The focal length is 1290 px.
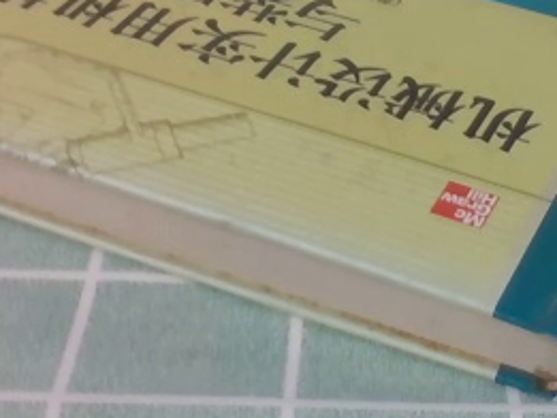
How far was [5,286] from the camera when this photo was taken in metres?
0.309

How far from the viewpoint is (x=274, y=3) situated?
13.97 inches

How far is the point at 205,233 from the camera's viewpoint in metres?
0.293

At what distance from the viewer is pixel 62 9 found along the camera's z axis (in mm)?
358

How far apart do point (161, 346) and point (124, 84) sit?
0.240 ft

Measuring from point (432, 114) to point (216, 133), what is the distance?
2.02 inches

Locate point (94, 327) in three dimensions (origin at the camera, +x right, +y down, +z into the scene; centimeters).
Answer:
(-4.1, 2.7, 29.7)

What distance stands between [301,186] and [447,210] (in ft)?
0.110

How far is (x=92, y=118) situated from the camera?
320mm

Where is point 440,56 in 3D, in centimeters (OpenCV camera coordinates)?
(4.1, -3.9, 33.0)

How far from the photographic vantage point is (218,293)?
0.301 m

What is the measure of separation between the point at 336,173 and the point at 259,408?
5.6 cm

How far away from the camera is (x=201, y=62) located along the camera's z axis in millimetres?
333

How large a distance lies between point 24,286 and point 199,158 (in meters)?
0.050

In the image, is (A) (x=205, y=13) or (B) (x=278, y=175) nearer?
(B) (x=278, y=175)

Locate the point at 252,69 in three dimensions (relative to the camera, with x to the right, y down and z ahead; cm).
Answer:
(-0.6, -3.5, 33.0)

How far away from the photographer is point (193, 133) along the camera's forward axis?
31.1 centimetres

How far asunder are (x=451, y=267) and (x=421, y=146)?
42 millimetres

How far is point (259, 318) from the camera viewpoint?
29.4cm

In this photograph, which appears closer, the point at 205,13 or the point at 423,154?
the point at 423,154

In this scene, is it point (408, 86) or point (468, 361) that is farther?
point (408, 86)
